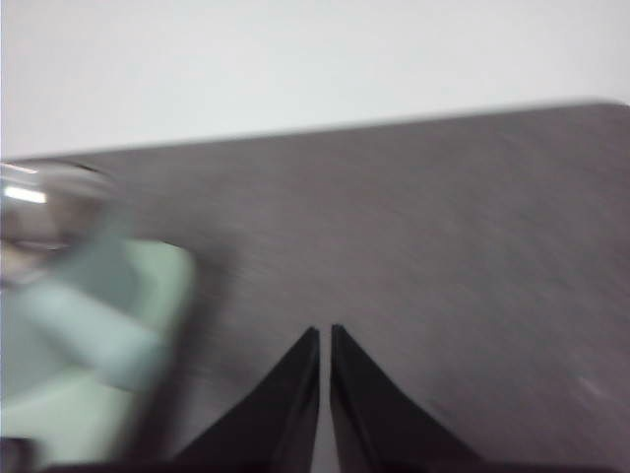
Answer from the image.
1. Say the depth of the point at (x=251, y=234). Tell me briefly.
The point at (x=251, y=234) sits 0.500 metres from the camera.
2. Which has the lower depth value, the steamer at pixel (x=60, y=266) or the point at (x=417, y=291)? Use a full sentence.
From the camera's viewpoint, the closer of the steamer at pixel (x=60, y=266) and the point at (x=417, y=291) is the steamer at pixel (x=60, y=266).
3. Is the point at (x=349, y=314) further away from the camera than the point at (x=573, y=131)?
No.
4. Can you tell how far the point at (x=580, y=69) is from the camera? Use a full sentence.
The range from the camera to the point at (x=580, y=69) is 0.667 metres.
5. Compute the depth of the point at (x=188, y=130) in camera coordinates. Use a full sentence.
Seen from the camera, the point at (x=188, y=130) lies at a depth of 0.738 metres.
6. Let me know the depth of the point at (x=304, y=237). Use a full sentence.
The camera sees the point at (x=304, y=237) at a depth of 0.482 metres.
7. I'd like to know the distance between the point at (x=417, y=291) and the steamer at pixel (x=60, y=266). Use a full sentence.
The distance separating the point at (x=417, y=291) and the steamer at pixel (x=60, y=266) is roughly 0.277 metres.
